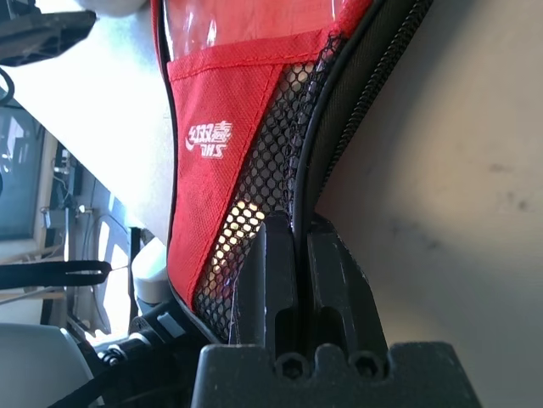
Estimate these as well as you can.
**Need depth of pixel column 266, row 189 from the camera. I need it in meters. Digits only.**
0.133

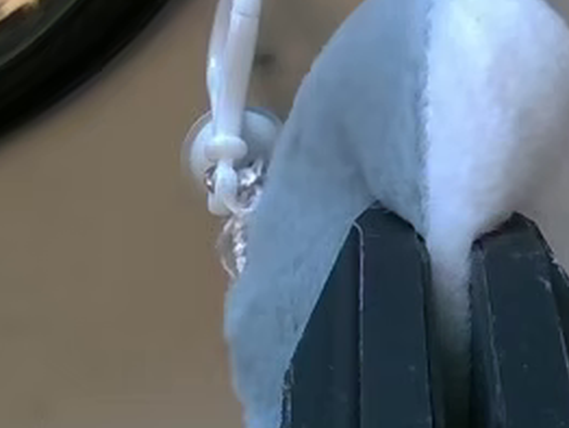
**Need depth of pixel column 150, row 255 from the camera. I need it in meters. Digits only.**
0.191

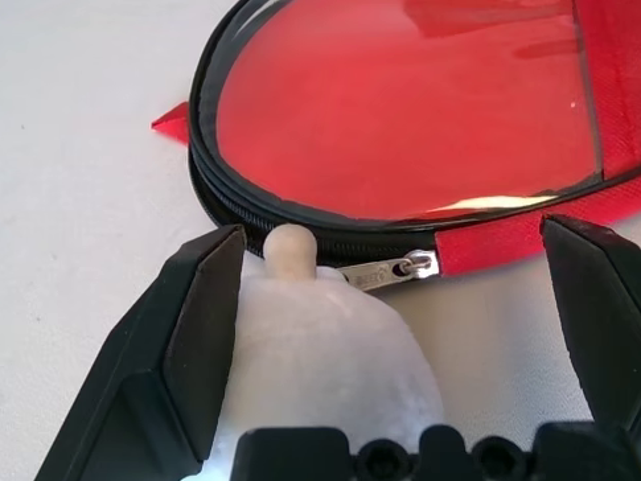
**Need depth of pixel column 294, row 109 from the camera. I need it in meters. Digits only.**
0.205

